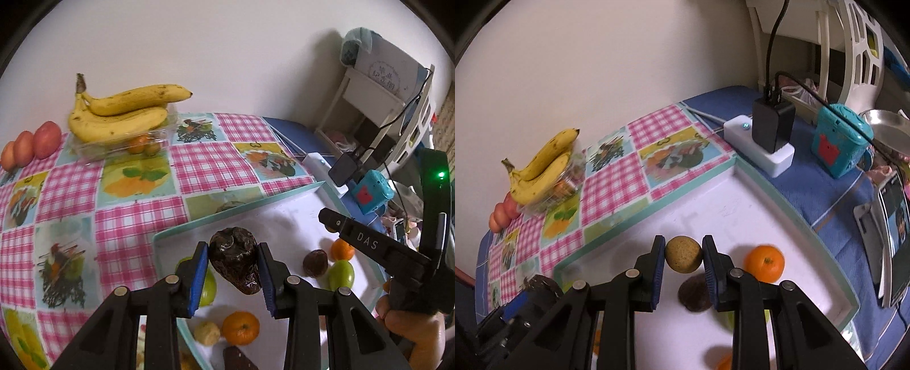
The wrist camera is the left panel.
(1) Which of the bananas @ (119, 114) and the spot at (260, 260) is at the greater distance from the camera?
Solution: The bananas @ (119, 114).
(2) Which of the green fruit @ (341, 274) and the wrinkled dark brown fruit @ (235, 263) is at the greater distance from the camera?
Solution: The green fruit.
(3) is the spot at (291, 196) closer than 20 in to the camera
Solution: Yes.
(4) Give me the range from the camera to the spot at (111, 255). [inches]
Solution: 6.3 in.
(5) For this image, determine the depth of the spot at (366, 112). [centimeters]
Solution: 34.6 cm.
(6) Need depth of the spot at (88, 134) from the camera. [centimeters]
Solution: 17.4 cm.
